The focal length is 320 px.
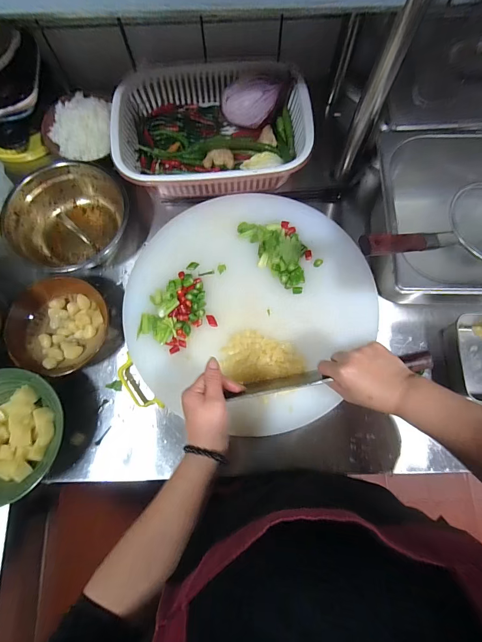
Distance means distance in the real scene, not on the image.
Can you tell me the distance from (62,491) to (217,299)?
54.2 centimetres

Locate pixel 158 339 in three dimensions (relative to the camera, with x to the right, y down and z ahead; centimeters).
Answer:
(-13.2, 3.0, 51.8)

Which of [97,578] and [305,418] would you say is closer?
[97,578]

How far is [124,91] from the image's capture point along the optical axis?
57.2 cm

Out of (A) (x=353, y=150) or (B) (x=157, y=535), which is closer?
(B) (x=157, y=535)

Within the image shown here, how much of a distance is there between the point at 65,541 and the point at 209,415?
558mm

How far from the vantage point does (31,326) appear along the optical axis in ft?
1.729

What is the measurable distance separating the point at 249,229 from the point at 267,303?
14.0 centimetres

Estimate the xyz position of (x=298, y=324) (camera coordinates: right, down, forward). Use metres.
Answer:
(0.093, 0.005, 0.523)

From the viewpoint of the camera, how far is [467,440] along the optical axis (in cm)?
31.3

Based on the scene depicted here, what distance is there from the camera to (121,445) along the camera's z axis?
1.688 ft

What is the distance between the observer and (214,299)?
542 millimetres

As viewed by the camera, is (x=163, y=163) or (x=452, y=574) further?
(x=163, y=163)

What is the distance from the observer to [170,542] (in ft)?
1.022

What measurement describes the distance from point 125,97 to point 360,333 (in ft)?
1.907

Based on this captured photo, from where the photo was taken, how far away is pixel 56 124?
58.7 centimetres

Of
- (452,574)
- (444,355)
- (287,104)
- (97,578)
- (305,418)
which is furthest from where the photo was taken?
(287,104)

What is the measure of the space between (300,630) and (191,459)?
0.215 m

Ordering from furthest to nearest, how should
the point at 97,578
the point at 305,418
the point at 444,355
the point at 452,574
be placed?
the point at 444,355 > the point at 305,418 > the point at 97,578 > the point at 452,574

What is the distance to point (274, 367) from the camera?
49.6cm

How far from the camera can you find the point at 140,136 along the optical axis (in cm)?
61.8

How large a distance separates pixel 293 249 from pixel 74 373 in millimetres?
414

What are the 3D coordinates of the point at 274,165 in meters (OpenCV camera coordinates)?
(0.059, -0.272, 0.566)
